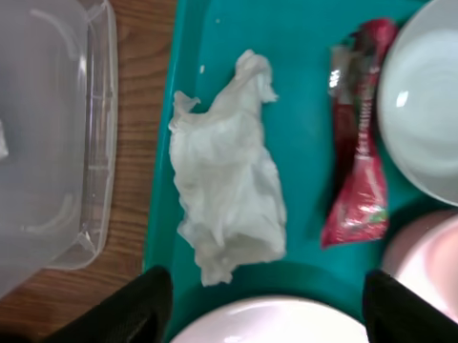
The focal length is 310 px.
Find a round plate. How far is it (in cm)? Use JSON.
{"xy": [281, 319], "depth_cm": 22.2}
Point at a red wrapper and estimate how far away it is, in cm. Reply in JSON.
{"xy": [356, 224], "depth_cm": 19.9}
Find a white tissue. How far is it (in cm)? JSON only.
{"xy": [226, 172], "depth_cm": 18.7}
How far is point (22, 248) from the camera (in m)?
0.217
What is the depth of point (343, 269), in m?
0.223
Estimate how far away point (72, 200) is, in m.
0.215
